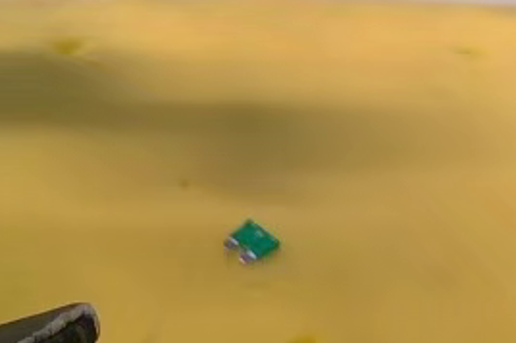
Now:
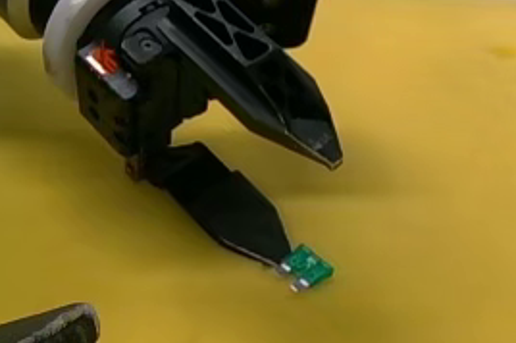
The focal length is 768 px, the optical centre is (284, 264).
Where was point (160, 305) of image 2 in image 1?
[128, 294]
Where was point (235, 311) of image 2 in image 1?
[201, 298]
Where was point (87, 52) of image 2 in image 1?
moved
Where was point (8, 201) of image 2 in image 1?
out of view
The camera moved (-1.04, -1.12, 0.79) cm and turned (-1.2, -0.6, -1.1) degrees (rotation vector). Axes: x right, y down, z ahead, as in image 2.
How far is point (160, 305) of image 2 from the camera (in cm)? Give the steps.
In image 1: (128, 294)
Lens distortion: small
Without the rotation = (128, 294) rotated by (1.2, 0.6, 1.1) degrees = (136, 275)
Disparity in y = 275 - 305 = -30 px
Pixels from centre = 275 - 264 = 11 px
Depth = (focal length * move down - pixels from centre * move ahead) / disparity = (768 * (-1.12) - 11 * 0.79) / (-30) = (-860.16 - 8.69) / (-30) = -868.85 / (-30) = 29.0 cm
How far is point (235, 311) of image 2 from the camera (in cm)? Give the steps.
In image 1: (201, 298)
Lens distortion: small
Without the rotation = (201, 298) rotated by (1.2, 0.6, 1.1) degrees = (209, 280)
Disparity in y = 280 - 311 = -31 px
Pixels from centre = 280 - 264 = 16 px
Depth = (focal length * move down - pixels from centre * move ahead) / disparity = (768 * (-1.12) - 16 * 0.79) / (-31) = (-860.16 - 12.64) / (-31) = -872.8 / (-31) = 28.2 cm
